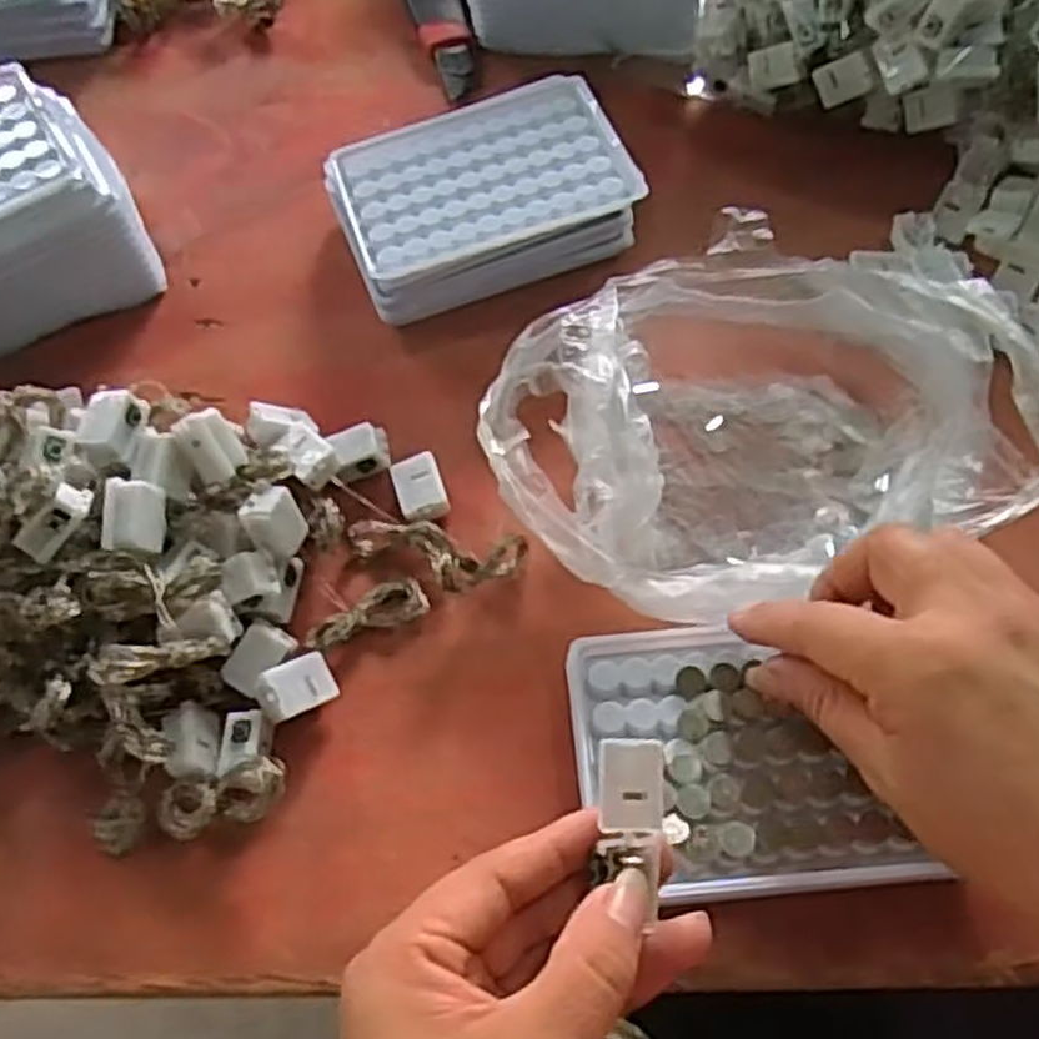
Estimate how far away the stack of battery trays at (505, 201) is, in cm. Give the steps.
Opposite edges: (347, 246), (626, 151)
True span ≈ 14.3 cm
Span in the image = √((626 − 347)² + (246 − 151)²) = 295 px
Focal length ≈ 990 px
Depth = focal length × true span ÷ span in the image = 990 × 14.3 ÷ 295 = 48.0 cm
